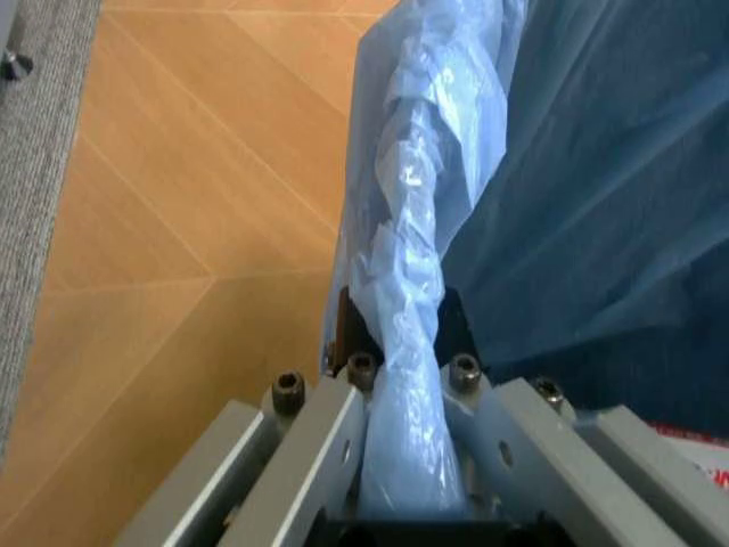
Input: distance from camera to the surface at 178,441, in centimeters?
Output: Around 39.7 centimeters.
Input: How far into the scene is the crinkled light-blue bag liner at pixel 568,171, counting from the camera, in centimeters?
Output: Around 18.2 centimeters.
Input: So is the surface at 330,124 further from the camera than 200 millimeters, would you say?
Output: Yes.
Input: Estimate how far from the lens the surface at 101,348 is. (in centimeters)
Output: Around 42.0 centimeters.
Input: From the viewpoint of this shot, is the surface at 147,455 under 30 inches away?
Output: Yes.
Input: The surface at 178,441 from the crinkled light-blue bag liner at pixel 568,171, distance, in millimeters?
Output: Around 408 millimeters.
